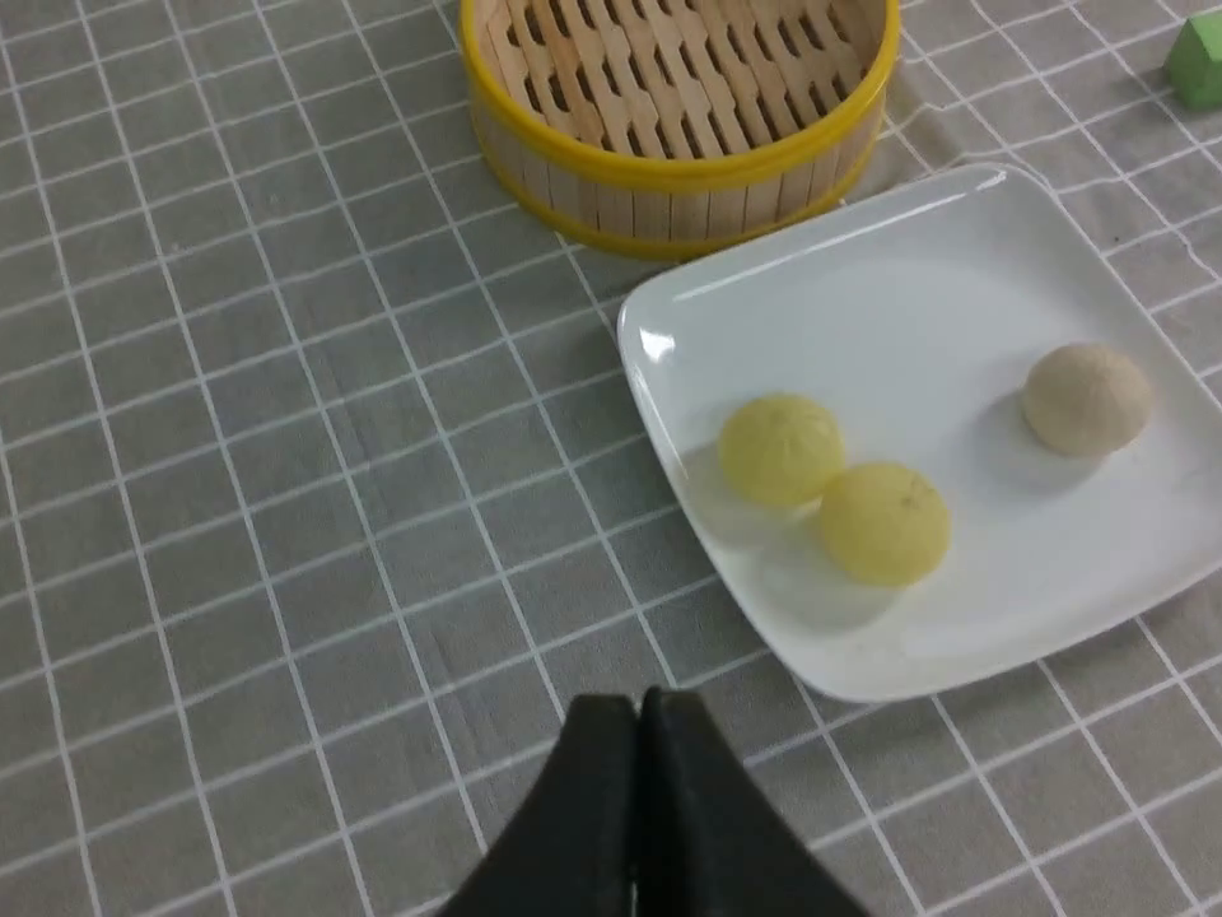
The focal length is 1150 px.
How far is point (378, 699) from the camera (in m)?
0.48
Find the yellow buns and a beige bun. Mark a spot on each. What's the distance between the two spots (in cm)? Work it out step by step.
Yellow buns: at (779, 450), depth ≈ 47.7 cm
Beige bun: at (1087, 399), depth ≈ 48.4 cm
Gap across the image ≈ 13.1 cm
Depth gap = 48.4 − 47.7 = 0.7 cm
Total distance = √(gap across the image² + depth gap²) = √(13.1² + 0.7²) = 13.1 cm
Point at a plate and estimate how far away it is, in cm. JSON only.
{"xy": [913, 282], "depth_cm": 55.7}
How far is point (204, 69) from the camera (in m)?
0.64
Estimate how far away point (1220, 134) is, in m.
0.61
